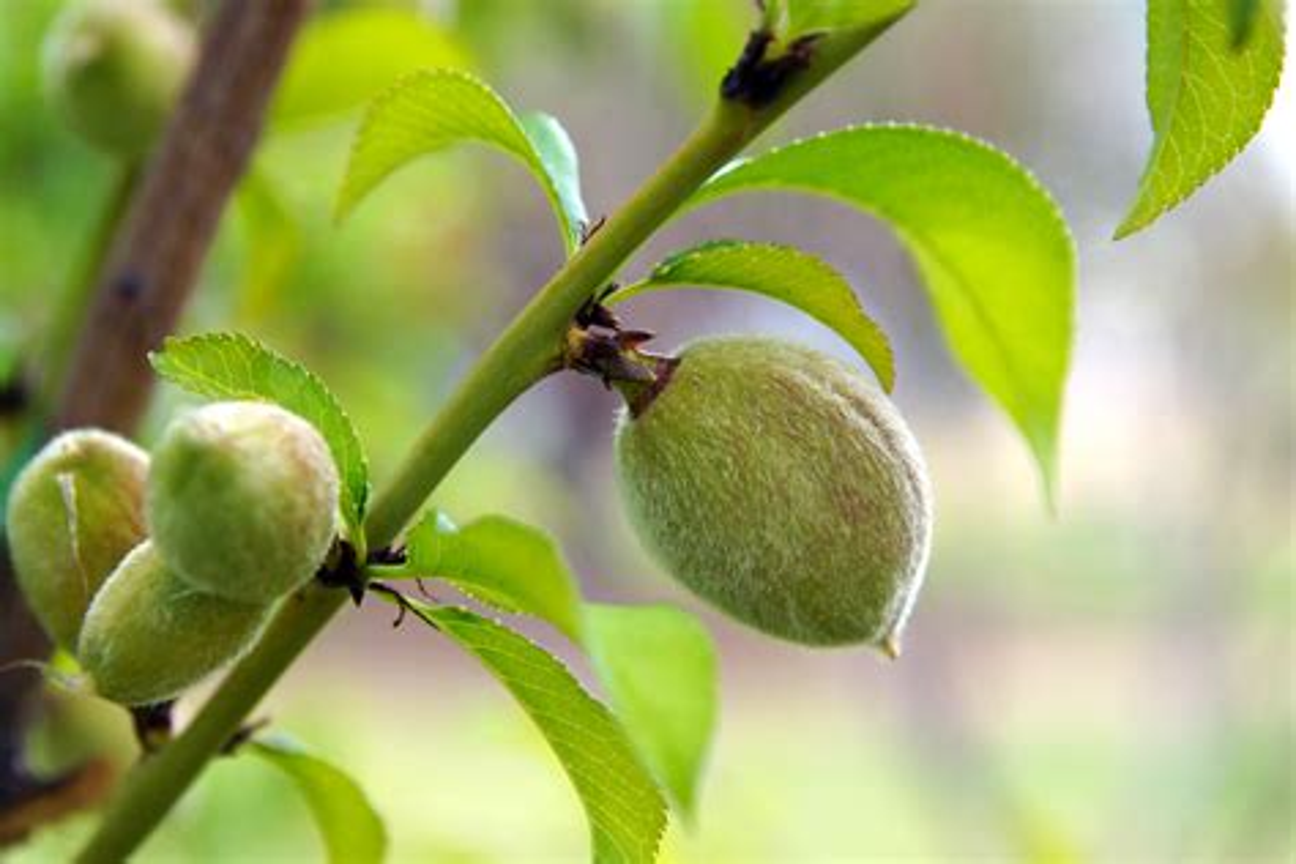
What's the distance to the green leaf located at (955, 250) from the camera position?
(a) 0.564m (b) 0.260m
b
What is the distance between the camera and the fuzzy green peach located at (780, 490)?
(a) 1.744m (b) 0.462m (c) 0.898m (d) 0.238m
d
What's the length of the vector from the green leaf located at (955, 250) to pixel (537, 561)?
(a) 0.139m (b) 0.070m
b
